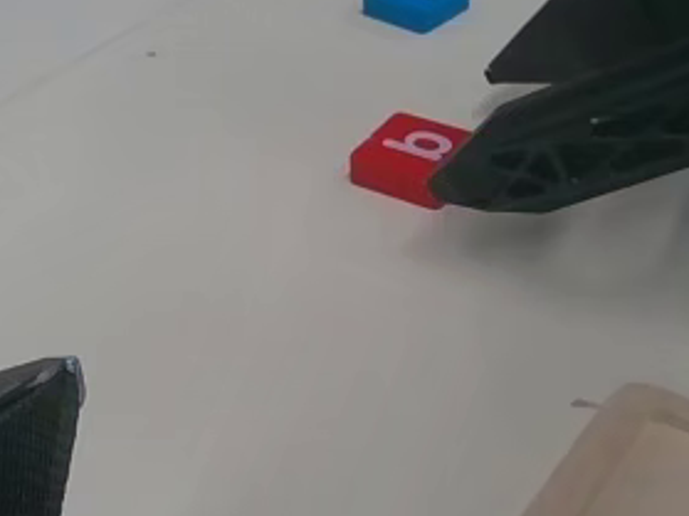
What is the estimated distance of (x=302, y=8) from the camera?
1.300ft

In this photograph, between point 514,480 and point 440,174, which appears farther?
point 440,174

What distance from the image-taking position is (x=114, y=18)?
1.316 ft

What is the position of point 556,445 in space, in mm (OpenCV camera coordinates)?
(46, 40, 212)

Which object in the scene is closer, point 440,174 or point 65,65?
point 440,174

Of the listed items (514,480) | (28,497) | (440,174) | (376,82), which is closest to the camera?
(28,497)

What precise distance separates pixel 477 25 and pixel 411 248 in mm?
149

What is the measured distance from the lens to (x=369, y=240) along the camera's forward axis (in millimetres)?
268

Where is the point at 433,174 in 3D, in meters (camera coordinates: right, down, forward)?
(0.025, -0.023, 0.273)

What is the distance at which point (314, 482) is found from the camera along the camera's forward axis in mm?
206

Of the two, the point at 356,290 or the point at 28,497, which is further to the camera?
the point at 356,290

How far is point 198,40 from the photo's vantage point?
1.230ft

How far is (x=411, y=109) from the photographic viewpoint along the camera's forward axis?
0.329 m

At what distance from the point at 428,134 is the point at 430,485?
5.01 inches

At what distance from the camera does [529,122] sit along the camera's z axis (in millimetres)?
245

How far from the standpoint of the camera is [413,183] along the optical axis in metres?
0.286

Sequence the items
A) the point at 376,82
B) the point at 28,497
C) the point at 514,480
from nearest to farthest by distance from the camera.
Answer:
1. the point at 28,497
2. the point at 514,480
3. the point at 376,82

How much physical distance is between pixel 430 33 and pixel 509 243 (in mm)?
138

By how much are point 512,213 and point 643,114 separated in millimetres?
55

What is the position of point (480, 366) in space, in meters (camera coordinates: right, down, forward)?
(0.032, 0.025, 0.230)

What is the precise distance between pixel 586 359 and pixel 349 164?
4.07 inches

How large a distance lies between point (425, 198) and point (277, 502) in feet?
0.363

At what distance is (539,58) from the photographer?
1.024ft
